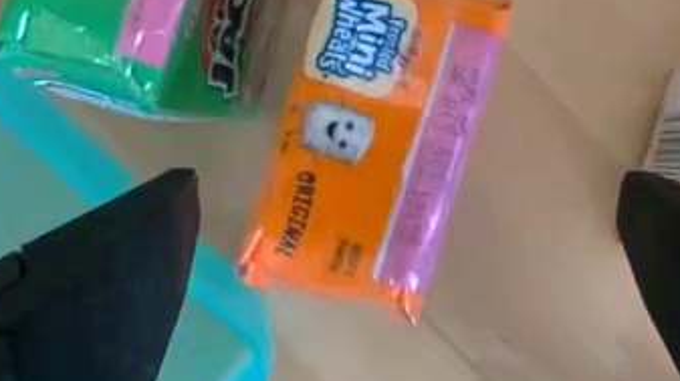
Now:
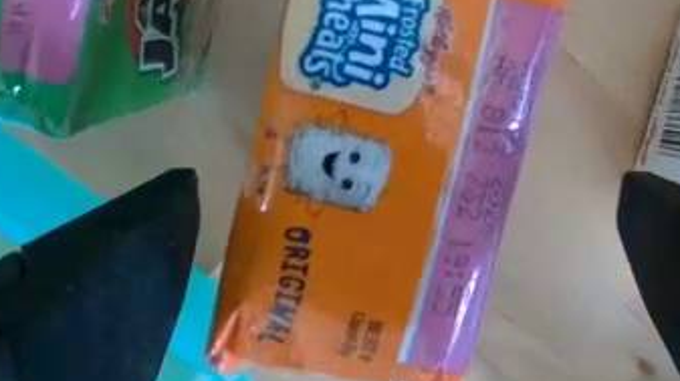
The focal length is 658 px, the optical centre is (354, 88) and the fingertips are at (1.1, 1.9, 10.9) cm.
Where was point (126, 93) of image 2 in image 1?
[198, 97]
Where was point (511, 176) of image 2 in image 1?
[461, 150]
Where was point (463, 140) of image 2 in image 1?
[424, 119]
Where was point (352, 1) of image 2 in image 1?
[354, 21]
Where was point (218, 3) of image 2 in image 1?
[274, 48]
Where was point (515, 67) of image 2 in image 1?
[465, 72]
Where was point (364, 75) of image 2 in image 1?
[359, 71]
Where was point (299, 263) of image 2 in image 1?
[306, 197]
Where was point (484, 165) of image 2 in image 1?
[439, 139]
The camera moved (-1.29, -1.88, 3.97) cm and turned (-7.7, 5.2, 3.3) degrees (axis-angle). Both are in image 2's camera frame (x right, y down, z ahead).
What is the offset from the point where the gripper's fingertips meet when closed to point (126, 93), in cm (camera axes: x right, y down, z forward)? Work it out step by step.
Match in image 1: (198, 97)
Lens distortion: small
With the camera's turn undone = (198, 97) rotated by (7.7, -5.2, -3.3) degrees = (130, 18)
Disparity in y = 18 − 93 = -75 px
Pixels from centre = 18 − 88 = -70 px
Depth = (focal length × move down − pixels from centre × move ahead) / disparity = (658 × (-1.88) − (-70) × 3.97) / (-75) = (-1237.04 − (-277.9)) / (-75) = -959.14 / (-75) = 12.8 cm
Right of the camera = (x − centre x) × depth / focal length = (126 − 354) × 12.8 / 658 = -4.4 cm
Down from the camera = (y − centre y) × depth / focal length = (93 − 88) × 12.8 / 658 = 0.1 cm
Offset = (right, down, depth) − fingertips = (-4.4, 0.1, 12.8) − (1.1, 1.9, 10.9) = (-5.5, -1.8, 1.9) cm
Would the fingertips close on that exact spot? no
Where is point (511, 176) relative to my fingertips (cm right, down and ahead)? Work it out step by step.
Match in image 1: (461, 150)
Lens distortion: small
With the camera's turn undone = (461, 150) rotated by (7.7, -5.2, -3.3) degrees = (401, 57)
Disparity in y = 57 − 176 = -119 px
Pixels from centre = 57 − 88 = -31 px
Depth = (focal length × move down − pixels from centre × move ahead) / disparity = (658 × (-1.88) − (-31) × 3.97) / (-119) = (-1237.04 − (-123.07)) / (-119) = -1113.97 / (-119) = 9.4 cm
Right of the camera = (x − centre x) × depth / focal length = (511 − 354) × 9.4 / 658 = 2.2 cm
Down from the camera = (y − centre y) × depth / focal length = (176 − 88) × 9.4 / 658 = 1.3 cm
Offset = (right, down, depth) − fingertips = (2.2, 1.3, 9.4) − (1.1, 1.9, 10.9) = (1.1, -0.6, -1.5) cm
Would the fingertips close on that exact spot? maybe
